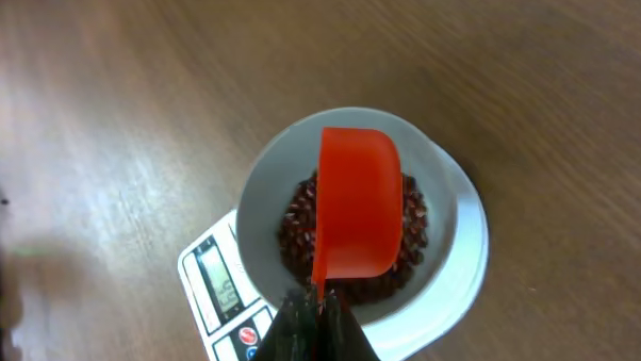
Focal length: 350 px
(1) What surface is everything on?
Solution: A brown wooden tabletop
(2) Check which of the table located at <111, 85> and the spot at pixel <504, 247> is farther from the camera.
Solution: The table located at <111, 85>.
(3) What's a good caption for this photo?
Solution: A red scoop is held over a bowl of dark beans on a kitchen scale.
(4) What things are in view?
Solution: A red scoop, a pale bowl of dark reddish-brown beans, a white digital scale, a brown wooden surface and black gripper fingers are in view.
